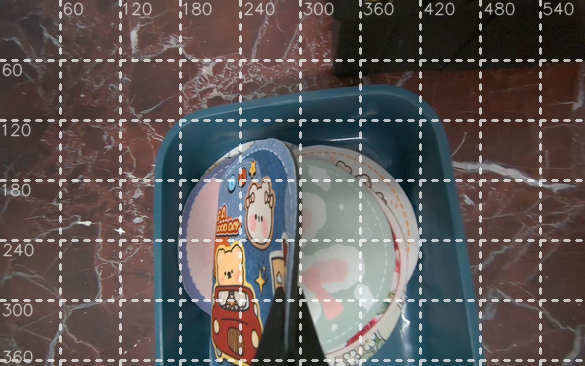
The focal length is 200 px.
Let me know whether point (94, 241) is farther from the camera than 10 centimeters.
yep
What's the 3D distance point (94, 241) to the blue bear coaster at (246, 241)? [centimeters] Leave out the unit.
25.8
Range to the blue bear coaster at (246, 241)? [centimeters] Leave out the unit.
14.6
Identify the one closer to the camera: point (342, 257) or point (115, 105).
point (342, 257)
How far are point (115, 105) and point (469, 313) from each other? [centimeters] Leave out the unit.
43.3
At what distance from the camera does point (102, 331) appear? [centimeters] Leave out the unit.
25.7
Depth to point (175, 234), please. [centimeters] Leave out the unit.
19.5
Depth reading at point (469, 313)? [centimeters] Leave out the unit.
14.7
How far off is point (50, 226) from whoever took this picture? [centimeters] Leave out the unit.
27.9
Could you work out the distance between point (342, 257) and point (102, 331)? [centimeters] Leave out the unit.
31.0
